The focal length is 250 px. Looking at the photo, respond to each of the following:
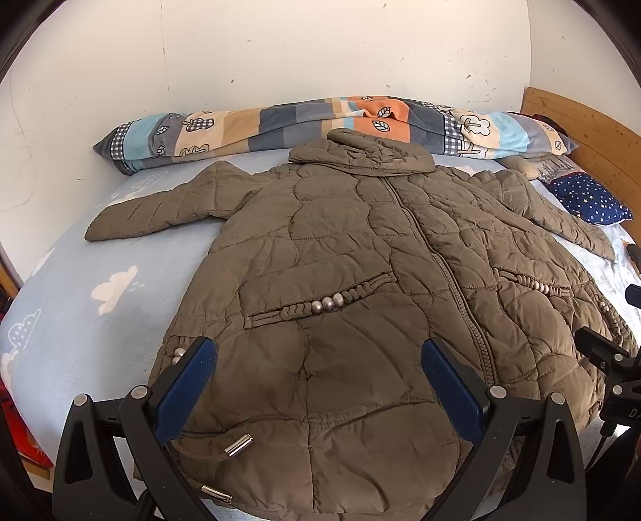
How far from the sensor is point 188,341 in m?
0.178

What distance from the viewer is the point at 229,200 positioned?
0.342 metres

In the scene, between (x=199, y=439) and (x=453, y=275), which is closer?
(x=199, y=439)

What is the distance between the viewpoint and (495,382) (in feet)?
0.442

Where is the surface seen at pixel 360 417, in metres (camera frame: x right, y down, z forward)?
(0.025, 0.091, 0.130)

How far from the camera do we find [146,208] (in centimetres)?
39.3

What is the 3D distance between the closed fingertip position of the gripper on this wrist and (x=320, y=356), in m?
0.046

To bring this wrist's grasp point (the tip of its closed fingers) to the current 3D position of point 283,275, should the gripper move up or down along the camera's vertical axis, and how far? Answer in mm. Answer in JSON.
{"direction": "up", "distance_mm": 28}

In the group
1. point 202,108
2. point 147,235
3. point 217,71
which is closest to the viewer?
point 147,235

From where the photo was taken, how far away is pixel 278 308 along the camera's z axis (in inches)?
7.92

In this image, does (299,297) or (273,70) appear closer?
(299,297)

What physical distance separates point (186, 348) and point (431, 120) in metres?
0.810

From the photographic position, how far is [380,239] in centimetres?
26.5

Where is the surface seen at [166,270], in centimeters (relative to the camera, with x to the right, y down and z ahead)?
(-20.9, 0.3, 29.1)

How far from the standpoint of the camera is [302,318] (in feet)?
0.654

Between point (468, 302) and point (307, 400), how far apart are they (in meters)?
0.159

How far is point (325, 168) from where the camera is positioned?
440 mm

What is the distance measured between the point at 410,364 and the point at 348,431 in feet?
0.199

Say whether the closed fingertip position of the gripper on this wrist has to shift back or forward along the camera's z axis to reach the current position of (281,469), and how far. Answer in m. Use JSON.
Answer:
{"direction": "back", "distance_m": 0.025}

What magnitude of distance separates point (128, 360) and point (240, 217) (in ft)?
0.730

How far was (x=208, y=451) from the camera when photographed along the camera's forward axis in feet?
0.366

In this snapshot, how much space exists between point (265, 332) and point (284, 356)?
2.7 cm

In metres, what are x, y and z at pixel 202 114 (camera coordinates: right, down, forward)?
(-0.392, -0.517, 0.646)

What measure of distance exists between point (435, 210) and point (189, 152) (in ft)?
2.338

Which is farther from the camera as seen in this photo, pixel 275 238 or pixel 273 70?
pixel 273 70

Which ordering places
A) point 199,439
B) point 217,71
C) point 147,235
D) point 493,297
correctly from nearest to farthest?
point 199,439 < point 493,297 < point 147,235 < point 217,71

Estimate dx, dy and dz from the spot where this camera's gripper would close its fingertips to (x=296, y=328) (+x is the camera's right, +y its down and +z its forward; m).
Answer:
(-0.018, 0.013, 0.059)
